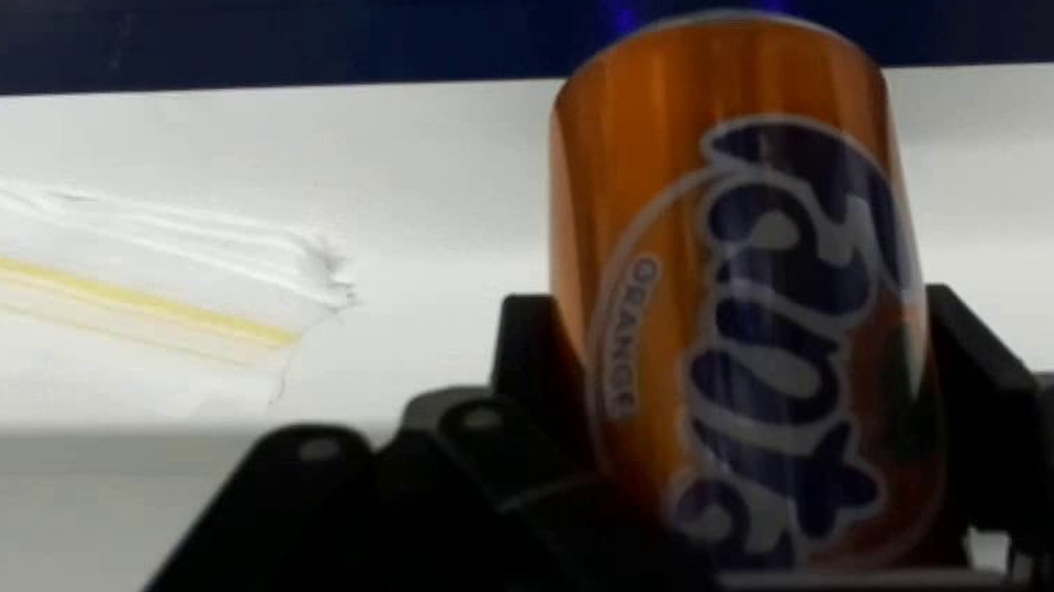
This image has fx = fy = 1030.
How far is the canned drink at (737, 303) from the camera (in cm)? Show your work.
True size ~ 5.0 cm
Endpoints: (559, 330), (920, 276)
Apparent size = sqrt((920 - 559)**2 + (330 - 276)**2) = 365 px
Depth = focal length * true size / apparent size = 1030 * 5.0 / 365 = 14.1 cm
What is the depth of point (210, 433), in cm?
45.0
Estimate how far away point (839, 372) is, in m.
0.13
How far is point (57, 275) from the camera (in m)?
0.30
